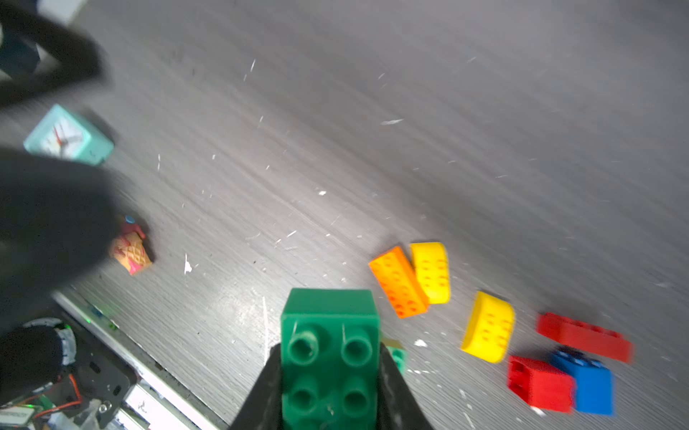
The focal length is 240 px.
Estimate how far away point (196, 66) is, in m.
0.310
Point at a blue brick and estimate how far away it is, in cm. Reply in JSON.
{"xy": [592, 377], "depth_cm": 22.8}
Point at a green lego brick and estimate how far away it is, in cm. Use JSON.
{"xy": [331, 320], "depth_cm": 7.5}
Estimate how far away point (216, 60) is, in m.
0.310
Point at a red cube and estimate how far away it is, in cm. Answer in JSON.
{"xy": [544, 386], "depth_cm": 23.0}
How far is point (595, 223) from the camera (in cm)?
27.3
